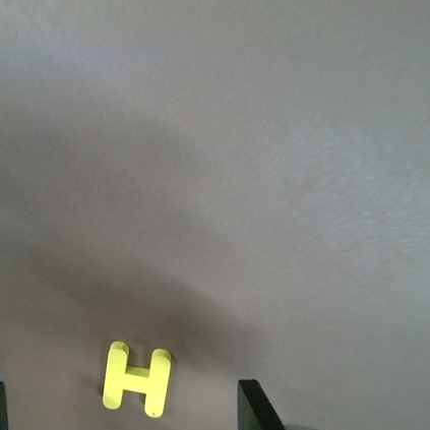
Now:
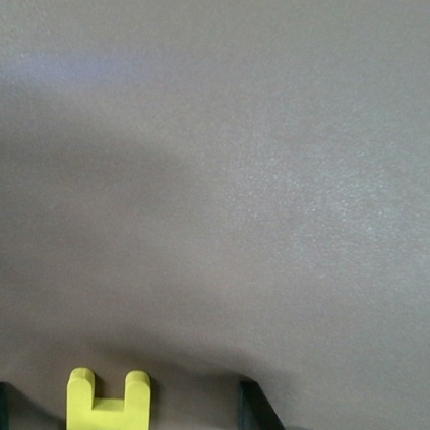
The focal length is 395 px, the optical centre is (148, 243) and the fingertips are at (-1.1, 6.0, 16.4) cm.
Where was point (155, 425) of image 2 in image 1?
[172, 388]
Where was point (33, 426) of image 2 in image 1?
[78, 379]
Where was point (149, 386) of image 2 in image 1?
[169, 361]
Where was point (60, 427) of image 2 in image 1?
[99, 382]
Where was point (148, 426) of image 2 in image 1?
[166, 391]
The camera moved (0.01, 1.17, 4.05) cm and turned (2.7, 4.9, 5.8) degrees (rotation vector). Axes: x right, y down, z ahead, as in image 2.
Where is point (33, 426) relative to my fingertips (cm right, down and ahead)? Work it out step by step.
In image 1: (78, 379)
Lens distortion: small
Without the rotation = (78, 379) rotated by (-2.7, -4.9, -5.8) degrees = (57, 411)
Shift in x = 57 - 33 = 24 px
Pixels from centre = 57 - 148 = -91 px
Depth = (focal length × move right - pixels from centre × move ahead) / shift = (395 × 0.01 - (-91) × 4.05) / 24 = (3.95 - (-368.55)) / 24 = 372.5 / 24 = 15.5 cm
Right of the camera = (x - centre x) × depth / focal length = (33 - 148) × 15.5 / 395 = -4.5 cm
Down from the camera = (y - centre y) × depth / focal length = (426 - 243) × 15.5 / 395 = 7.2 cm
From the fingertips = (right, down, depth) - fingertips = (-4.5, 7.2, 15.5) - (-1.1, 6.0, 16.4) = (-3.4, 1.2, -0.9) cm
Between the fingers? maybe
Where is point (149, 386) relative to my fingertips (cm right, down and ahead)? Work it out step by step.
In image 1: (169, 361)
Lens distortion: small
Without the rotation = (169, 361) rotated by (-2.7, -4.9, -5.8) degrees = (148, 380)
Shift in y = 380 - 386 = -6 px, too small to triangulate
Estimated depth ≈ 13.6 cm
Right of the camera = (x - centre x) × depth / focal length = (149 - 148) × 13.6 / 395 = 0.0 cm
Down from the camera = (y - centre y) × depth / focal length = (386 - 243) × 13.6 / 395 = 4.9 cm
From the fingertips = (right, down, depth) - fingertips = (0.0, 4.9, 13.6) - (-1.1, 6.0, 16.4) = (1.1, -1.1, -2.8) cm
Between the fingers? maybe
